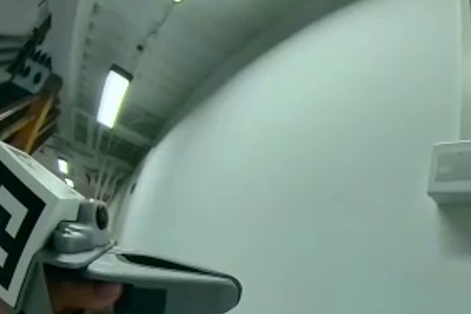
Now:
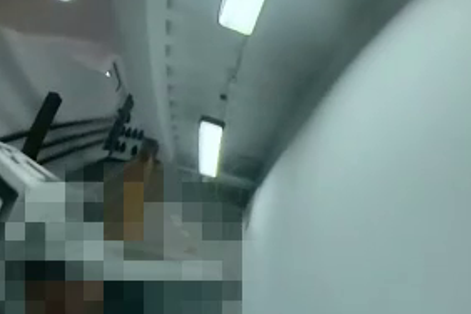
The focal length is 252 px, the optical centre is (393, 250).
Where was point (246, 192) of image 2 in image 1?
[139, 150]
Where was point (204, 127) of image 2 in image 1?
[112, 76]
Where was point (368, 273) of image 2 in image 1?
[223, 260]
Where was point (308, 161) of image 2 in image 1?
[201, 139]
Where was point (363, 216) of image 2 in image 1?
[228, 208]
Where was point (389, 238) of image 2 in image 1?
[242, 233]
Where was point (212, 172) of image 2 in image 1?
[110, 123]
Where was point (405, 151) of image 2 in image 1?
[270, 159]
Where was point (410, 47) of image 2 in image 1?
[306, 62]
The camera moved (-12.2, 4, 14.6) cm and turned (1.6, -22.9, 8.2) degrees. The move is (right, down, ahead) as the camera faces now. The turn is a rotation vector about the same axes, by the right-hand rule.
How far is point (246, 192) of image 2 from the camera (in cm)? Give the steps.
In image 1: (139, 150)
Lens distortion: too large to triangulate
Depth ~ 330.9 cm
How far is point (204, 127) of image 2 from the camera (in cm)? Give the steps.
In image 1: (112, 76)
Lens distortion: too large to triangulate
Depth ~ 158.2 cm
